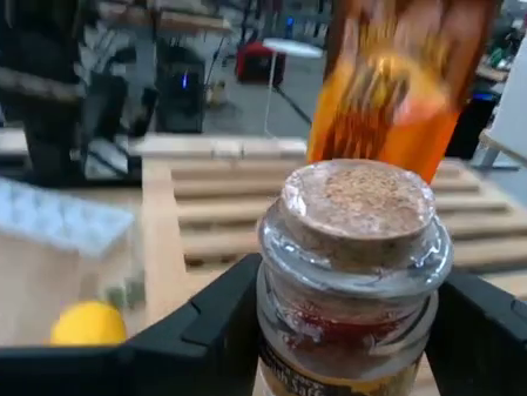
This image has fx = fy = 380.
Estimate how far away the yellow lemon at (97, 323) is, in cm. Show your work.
Physical size ≈ 4.6 cm
Opposite edges: (56, 323), (123, 323)
Apparent size = 123 - 56 = 67 px
Depth = focal length × physical size / apparent size = 380 × 4.6 / 67 = 26.1 cm
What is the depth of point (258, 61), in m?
3.788
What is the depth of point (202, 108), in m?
2.571
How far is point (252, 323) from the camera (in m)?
0.087
